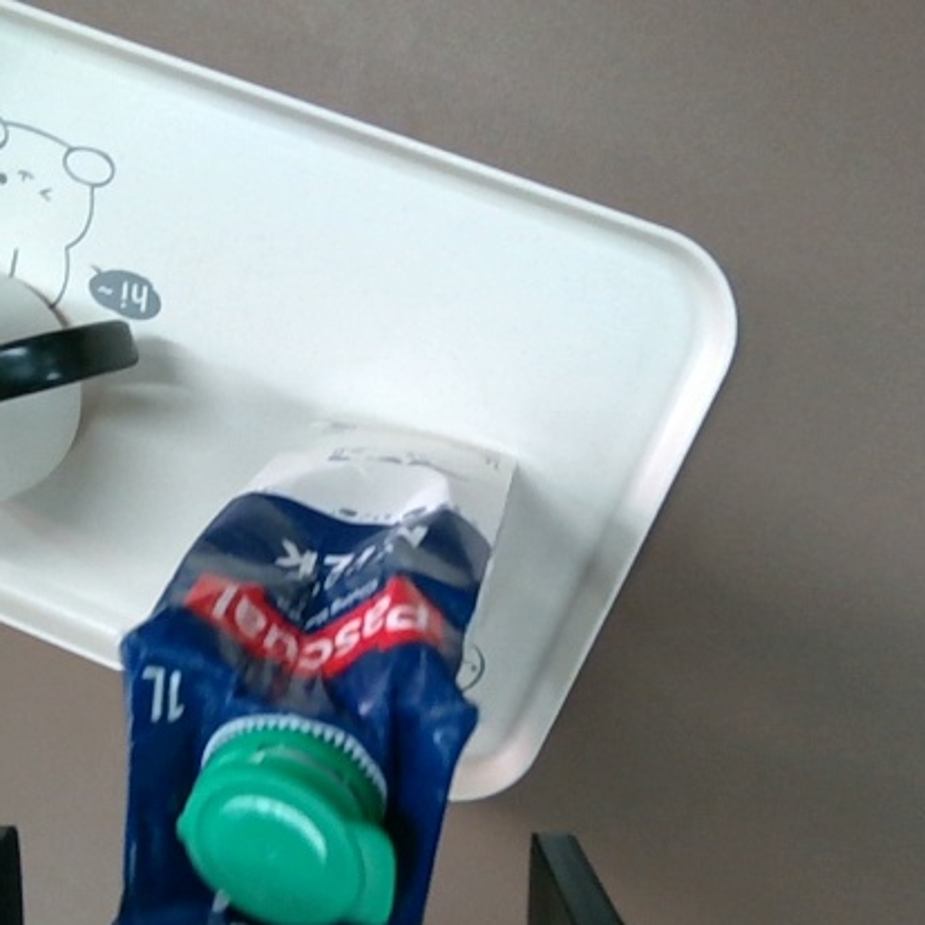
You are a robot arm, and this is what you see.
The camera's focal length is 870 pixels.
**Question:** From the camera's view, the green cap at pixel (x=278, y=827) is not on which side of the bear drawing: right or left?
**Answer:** Left.

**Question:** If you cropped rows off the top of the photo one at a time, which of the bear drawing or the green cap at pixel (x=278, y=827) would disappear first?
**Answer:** The bear drawing.

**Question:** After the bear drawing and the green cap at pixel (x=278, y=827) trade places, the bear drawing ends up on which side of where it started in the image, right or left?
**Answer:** Right.

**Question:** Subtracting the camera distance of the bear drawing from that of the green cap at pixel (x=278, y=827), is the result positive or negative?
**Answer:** Negative.

